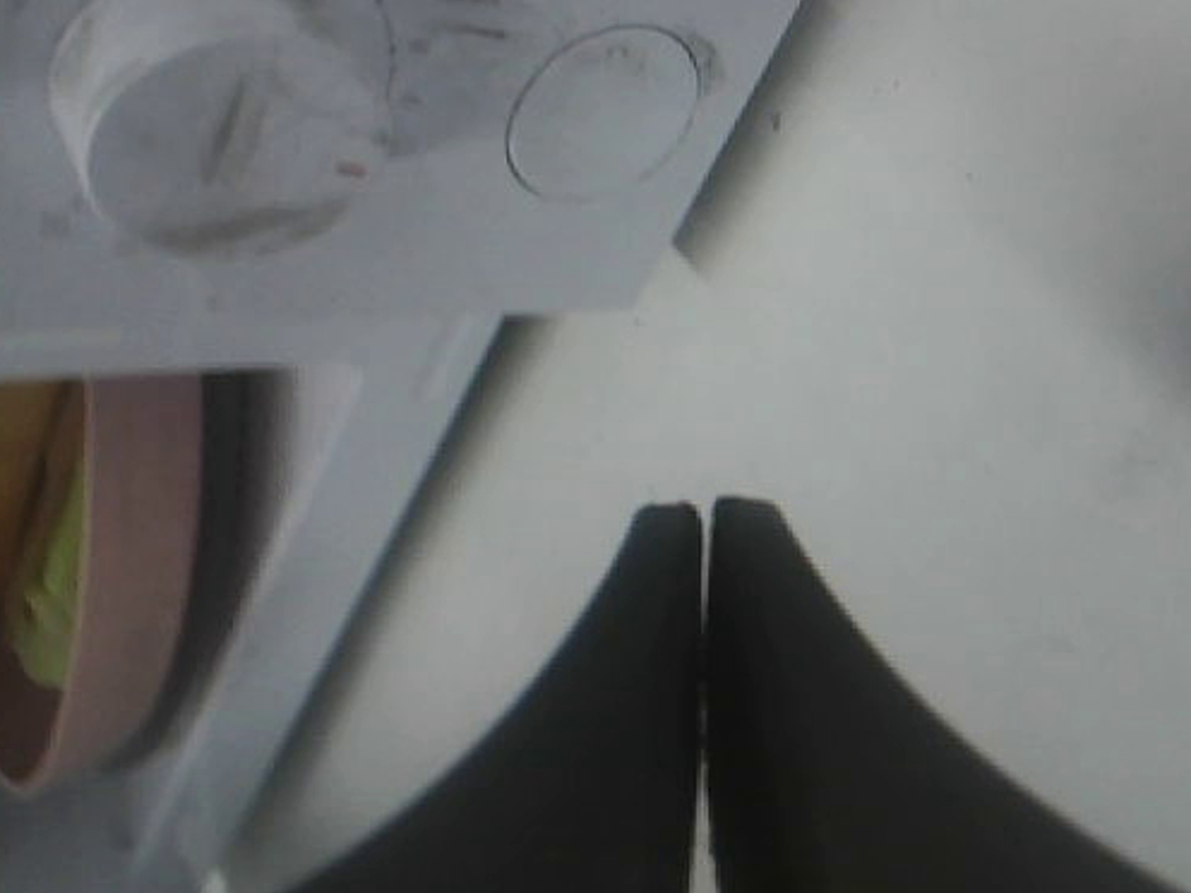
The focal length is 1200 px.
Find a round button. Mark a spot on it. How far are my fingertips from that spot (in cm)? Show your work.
Where the fingertips would meet: at (697, 590), depth ≈ 12.0 cm
Round button: at (608, 116), depth ≈ 19.9 cm
Forward = object depth - fingertip depth = 19.9 - 12.0 = 7.9 cm
Right of the fingertips ≈ -1.5 cm
Down from the fingertips ≈ -5.8 cm
Straight-line distance = √(forward² + right² + down²) = √(7.9² + (-1.5)² + (-5.8)²) = 9.9 cm
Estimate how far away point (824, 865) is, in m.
0.06
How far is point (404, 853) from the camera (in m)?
0.06
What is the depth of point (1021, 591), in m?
0.19
